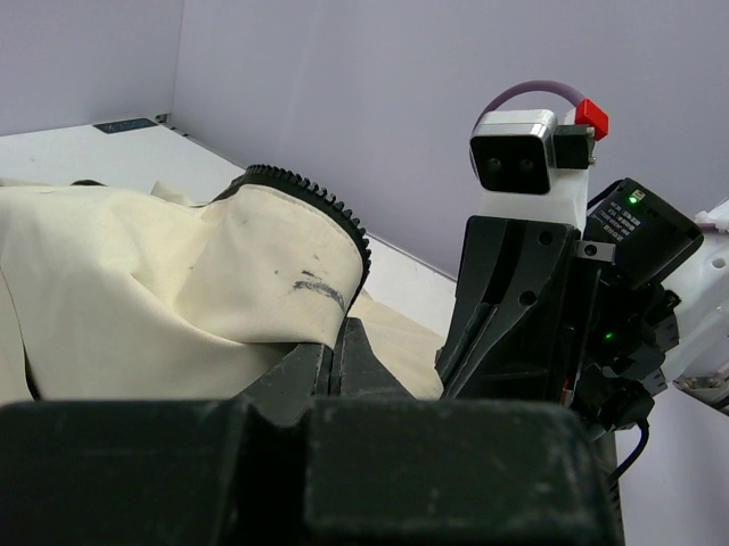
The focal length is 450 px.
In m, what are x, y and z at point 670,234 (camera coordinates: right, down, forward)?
(0.186, -0.025, 0.261)

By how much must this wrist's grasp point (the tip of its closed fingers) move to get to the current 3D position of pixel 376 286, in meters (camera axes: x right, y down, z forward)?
(0.033, -0.005, 0.459)

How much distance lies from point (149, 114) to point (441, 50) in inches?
20.45

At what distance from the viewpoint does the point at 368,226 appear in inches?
30.63

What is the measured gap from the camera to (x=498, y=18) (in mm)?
585

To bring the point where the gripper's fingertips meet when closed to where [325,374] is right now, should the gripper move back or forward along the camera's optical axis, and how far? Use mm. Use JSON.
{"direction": "back", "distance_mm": 53}

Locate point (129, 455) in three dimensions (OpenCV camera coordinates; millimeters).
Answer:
(-17, 13, 32)

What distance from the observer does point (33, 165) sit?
0.559 m

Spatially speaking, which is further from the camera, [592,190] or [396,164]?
[396,164]

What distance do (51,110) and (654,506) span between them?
905 millimetres

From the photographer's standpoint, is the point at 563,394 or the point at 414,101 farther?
the point at 414,101

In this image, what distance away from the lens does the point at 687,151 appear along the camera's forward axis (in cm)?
57.0

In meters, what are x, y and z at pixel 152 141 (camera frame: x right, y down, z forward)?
(-0.329, -0.220, 0.718)

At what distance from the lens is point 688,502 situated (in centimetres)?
48.8

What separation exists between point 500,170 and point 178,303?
17.7 cm

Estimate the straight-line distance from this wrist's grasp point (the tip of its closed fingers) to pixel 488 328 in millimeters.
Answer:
91

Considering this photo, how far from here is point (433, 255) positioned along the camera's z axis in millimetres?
755

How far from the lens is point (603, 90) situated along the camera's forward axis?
576 mm

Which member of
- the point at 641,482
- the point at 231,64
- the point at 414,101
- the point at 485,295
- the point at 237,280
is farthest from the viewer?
the point at 231,64

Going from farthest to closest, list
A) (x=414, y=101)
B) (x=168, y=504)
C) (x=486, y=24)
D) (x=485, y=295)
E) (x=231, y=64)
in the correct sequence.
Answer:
1. (x=231, y=64)
2. (x=414, y=101)
3. (x=486, y=24)
4. (x=485, y=295)
5. (x=168, y=504)

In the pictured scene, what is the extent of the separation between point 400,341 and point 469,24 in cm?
43.8

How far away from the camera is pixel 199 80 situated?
786mm

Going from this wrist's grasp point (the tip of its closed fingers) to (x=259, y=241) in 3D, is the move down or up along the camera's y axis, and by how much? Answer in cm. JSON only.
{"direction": "up", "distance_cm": 2.7}

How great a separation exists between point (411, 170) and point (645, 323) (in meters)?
0.457

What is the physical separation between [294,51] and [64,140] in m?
0.364

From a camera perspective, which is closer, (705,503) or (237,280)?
(237,280)

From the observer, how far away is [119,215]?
146 mm
